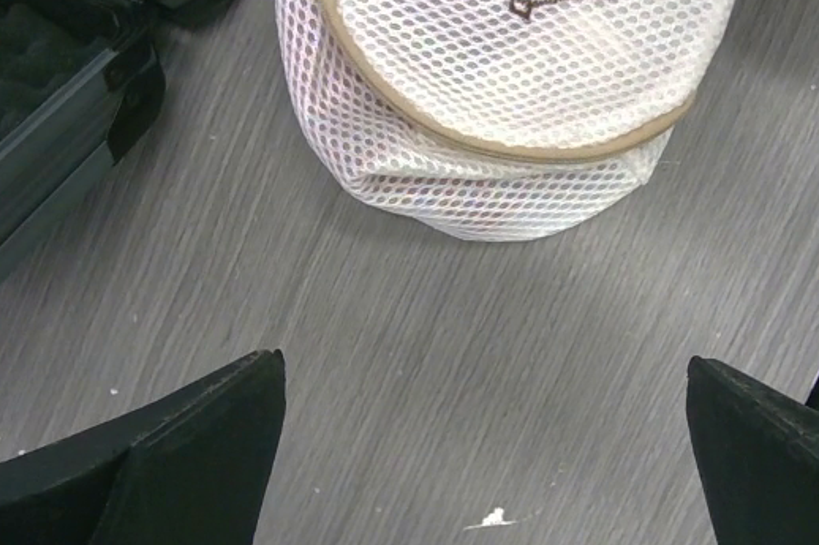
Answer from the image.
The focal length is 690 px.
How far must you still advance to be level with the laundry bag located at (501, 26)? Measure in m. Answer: 0.151 m.
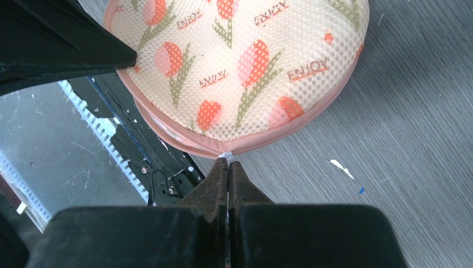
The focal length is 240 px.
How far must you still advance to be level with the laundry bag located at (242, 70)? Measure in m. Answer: 0.048 m.
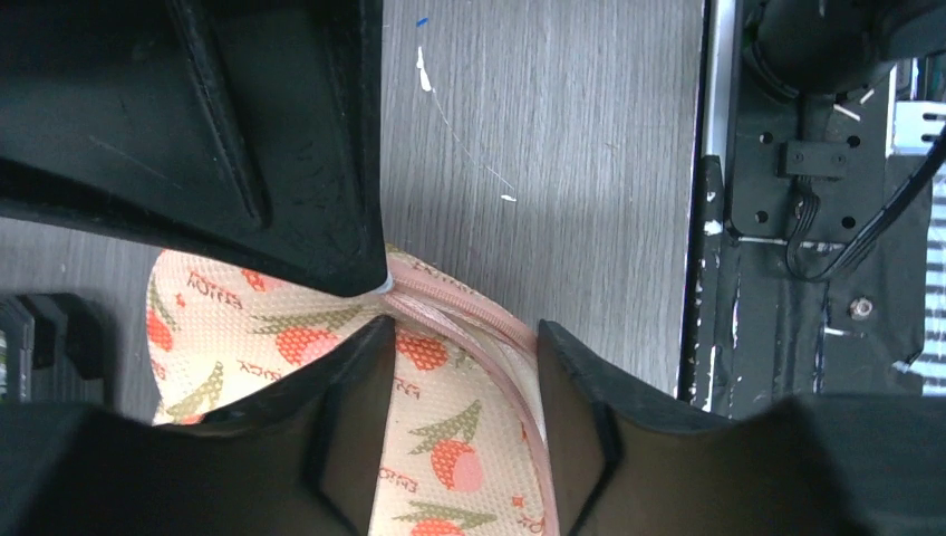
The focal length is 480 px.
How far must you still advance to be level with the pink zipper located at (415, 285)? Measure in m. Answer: 0.006 m.
